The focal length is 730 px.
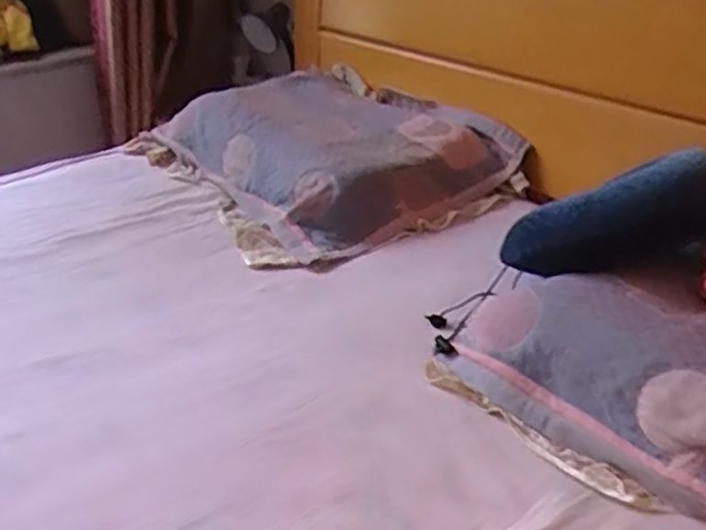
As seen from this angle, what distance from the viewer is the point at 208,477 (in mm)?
739

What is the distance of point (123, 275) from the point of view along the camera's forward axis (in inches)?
44.60

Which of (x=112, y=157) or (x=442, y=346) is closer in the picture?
(x=442, y=346)

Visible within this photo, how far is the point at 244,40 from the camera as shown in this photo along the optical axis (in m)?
1.903

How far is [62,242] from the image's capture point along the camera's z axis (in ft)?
4.128

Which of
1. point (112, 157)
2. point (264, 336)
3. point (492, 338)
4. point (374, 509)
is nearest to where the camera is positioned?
point (374, 509)

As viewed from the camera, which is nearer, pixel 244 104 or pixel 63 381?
pixel 63 381

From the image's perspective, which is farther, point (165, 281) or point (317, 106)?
point (317, 106)

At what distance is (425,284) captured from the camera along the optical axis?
101.7 cm

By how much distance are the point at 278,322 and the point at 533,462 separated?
415mm

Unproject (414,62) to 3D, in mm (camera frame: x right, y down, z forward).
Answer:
(125, -410, 1479)

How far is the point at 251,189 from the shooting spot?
1324 millimetres

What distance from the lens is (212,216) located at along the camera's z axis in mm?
1314

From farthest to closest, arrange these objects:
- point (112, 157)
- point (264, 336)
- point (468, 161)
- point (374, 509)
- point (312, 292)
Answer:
point (112, 157) > point (468, 161) > point (312, 292) > point (264, 336) > point (374, 509)

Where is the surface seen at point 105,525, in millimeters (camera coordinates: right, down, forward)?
(-237, 250, 700)

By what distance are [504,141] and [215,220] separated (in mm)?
528

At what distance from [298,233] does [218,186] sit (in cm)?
30.3

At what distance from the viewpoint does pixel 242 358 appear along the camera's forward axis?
91.9 centimetres

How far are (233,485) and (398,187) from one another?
2.000ft

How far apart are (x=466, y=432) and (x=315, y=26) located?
121.5 cm

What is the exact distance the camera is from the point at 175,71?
2002 millimetres

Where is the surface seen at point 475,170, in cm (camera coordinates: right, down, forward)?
(21.3, -16.5, 127.1)

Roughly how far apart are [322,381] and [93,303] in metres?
0.390
